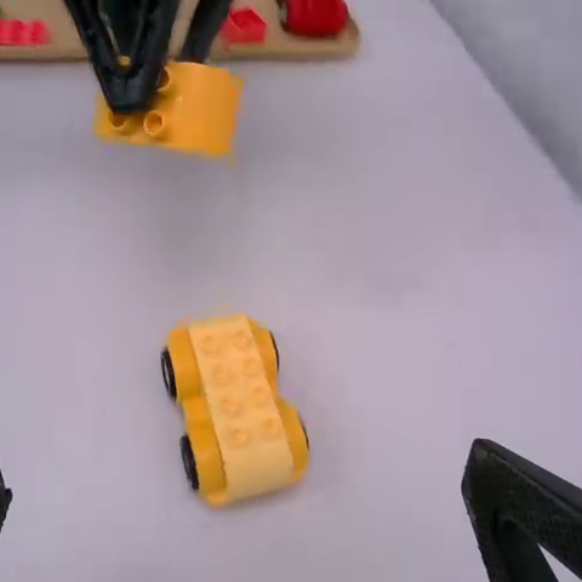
1. Would you say the yellow lego assembly at pixel <189, 118> is left or right of the gripper?
left
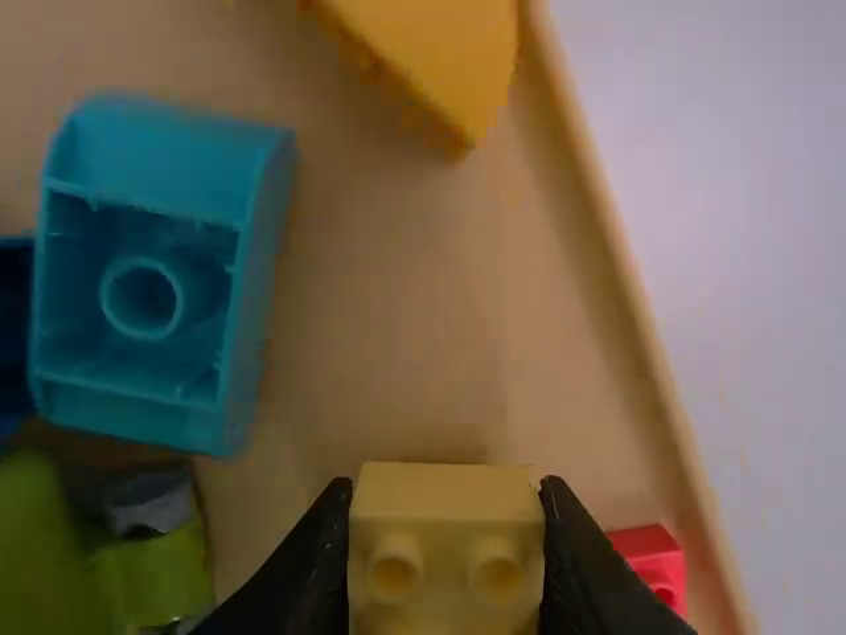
2. Would you say the blue block at pixel <16, 250> is left or right of the gripper?
left
